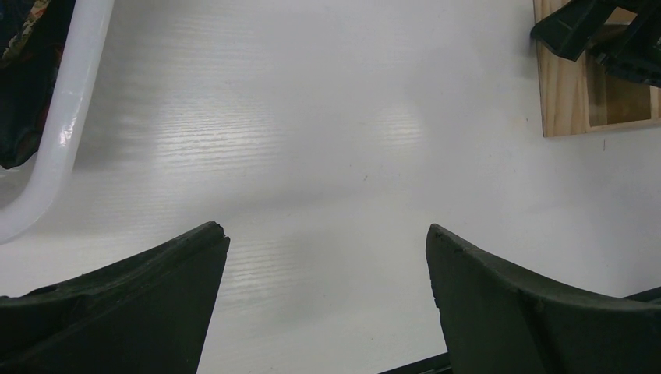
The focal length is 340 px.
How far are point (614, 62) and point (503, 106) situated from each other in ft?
0.33

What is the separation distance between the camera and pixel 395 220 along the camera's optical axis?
0.33 metres

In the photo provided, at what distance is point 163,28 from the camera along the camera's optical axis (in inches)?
10.11

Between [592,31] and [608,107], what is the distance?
162mm

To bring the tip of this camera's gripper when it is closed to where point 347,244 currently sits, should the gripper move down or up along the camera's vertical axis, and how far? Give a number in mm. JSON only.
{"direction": "down", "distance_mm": 33}

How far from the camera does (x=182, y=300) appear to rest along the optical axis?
107 millimetres

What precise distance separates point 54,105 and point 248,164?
5.57 inches

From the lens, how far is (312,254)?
0.30 metres

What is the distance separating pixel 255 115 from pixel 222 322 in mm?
174

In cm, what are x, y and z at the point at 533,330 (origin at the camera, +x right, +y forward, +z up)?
(3.9, 6.6, -2.7)

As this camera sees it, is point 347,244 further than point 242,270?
Yes

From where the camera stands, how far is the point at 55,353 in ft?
0.20

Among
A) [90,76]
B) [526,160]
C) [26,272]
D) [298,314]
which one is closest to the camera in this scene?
[90,76]

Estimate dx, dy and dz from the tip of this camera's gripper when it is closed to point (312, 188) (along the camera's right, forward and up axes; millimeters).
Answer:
(-16, 153, 18)

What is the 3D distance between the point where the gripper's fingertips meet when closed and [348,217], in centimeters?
16.8

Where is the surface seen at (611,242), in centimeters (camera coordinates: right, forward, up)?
(37.2, 45.0, -7.0)

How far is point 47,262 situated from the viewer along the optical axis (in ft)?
0.78

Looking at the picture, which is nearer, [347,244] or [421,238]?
[347,244]

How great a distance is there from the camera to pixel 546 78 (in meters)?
0.39

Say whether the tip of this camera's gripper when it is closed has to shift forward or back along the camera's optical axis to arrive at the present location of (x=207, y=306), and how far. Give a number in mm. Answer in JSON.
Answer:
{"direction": "back", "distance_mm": 23}

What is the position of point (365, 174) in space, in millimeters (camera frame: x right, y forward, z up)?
(29, 321, 16)

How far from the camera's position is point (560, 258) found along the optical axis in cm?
41.7

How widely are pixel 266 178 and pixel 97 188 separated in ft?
0.41

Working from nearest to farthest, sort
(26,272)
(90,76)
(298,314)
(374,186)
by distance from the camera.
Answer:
(90,76) → (26,272) → (298,314) → (374,186)

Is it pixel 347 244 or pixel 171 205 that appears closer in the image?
pixel 171 205

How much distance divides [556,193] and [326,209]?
0.973ft

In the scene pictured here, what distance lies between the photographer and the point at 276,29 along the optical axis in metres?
0.29
